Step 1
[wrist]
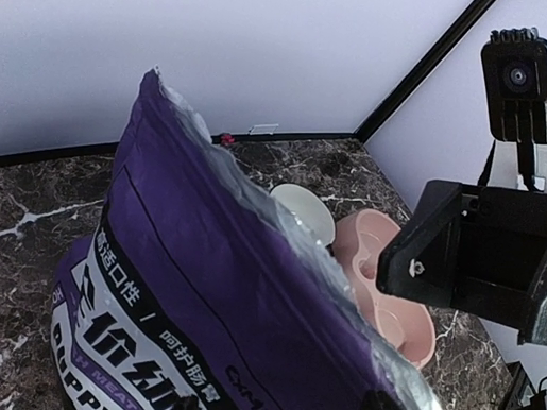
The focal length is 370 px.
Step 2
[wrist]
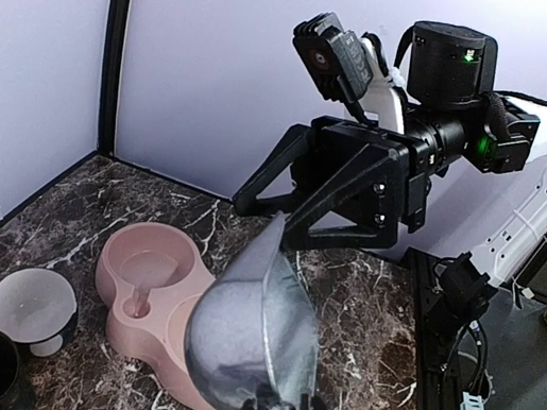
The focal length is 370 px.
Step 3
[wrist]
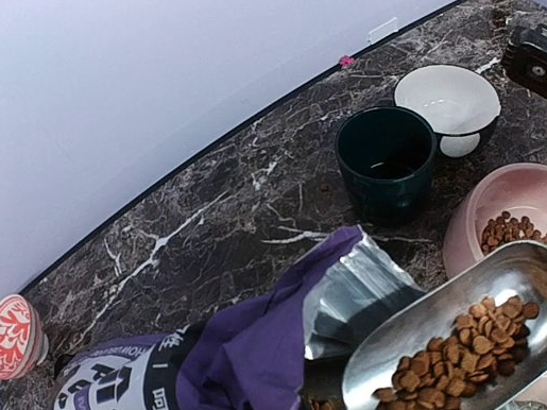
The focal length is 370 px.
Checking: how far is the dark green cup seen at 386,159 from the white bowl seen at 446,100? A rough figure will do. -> Approximately 0.11 metres.
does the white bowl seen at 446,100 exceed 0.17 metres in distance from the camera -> Yes.
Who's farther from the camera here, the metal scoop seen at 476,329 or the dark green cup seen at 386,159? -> I'd go with the dark green cup.
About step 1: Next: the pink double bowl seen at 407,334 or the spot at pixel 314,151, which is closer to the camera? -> The pink double bowl seen at 407,334 is in front.
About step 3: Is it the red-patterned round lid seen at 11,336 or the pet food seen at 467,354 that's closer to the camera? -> The closer one is the pet food.
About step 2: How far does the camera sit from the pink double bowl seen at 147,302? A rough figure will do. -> It's about 0.42 metres away.
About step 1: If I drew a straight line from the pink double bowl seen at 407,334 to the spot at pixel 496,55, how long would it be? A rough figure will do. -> About 0.49 metres apart.
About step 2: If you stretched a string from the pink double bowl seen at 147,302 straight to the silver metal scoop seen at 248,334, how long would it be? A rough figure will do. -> Estimated: 0.36 metres.
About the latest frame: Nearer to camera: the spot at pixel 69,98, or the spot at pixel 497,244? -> The spot at pixel 497,244 is nearer.
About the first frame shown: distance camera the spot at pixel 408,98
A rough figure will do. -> 0.86 metres, roughly.
